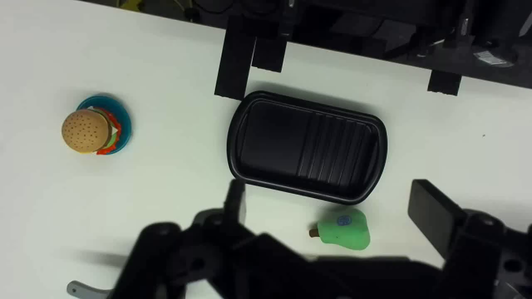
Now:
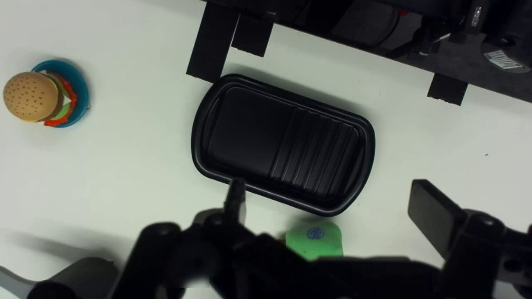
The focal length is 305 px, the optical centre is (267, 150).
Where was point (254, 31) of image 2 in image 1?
[270, 51]
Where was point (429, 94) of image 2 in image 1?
[428, 89]
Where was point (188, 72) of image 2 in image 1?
[215, 93]
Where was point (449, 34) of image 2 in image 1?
[442, 40]
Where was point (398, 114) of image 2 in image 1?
[404, 109]
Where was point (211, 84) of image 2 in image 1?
[239, 101]
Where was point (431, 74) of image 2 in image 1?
[429, 71]
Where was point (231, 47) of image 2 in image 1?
[251, 67]
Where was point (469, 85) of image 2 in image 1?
[463, 77]
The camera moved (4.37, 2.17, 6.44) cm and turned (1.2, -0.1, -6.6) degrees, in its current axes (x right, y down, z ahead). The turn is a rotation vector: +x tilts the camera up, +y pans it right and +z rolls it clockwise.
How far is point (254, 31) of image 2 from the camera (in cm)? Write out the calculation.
In image 1: (270, 51)
Lens distortion: small
Without the rotation = (270, 51) rotated by (-1.2, 0.1, 6.6) degrees = (281, 59)
Disparity in y = 59 - 31 = 28 px
Pixels from centre = 59 - 150 = -91 px
Depth = (focal length * move down - pixels from centre * move ahead) / disparity = (305 * 2.17 - (-91) * 6.44) / 28 = (661.85 - (-586.04)) / 28 = 1247.89 / 28 = 44.6 cm
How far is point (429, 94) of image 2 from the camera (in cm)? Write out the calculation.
In image 1: (428, 89)
Lens distortion: small
Without the rotation = (428, 89) rotated by (-1.2, 0.1, 6.6) degrees = (434, 114)
Disparity in y = 114 - 94 = 20 px
Pixels from centre = 114 - 150 = -36 px
Depth = (focal length * move down - pixels from centre * move ahead) / disparity = (305 * 2.17 - (-36) * 6.44) / 20 = (661.85 - (-231.84)) / 20 = 893.69 / 20 = 44.7 cm
